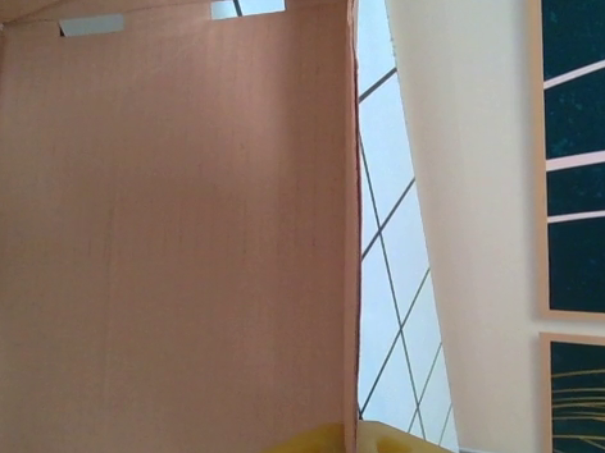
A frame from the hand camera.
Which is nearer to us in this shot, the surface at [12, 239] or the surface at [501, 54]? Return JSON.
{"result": "surface at [12, 239]"}

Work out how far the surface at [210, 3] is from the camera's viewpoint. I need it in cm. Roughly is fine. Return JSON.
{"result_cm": 15}

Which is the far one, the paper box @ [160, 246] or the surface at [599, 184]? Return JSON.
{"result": "surface at [599, 184]"}

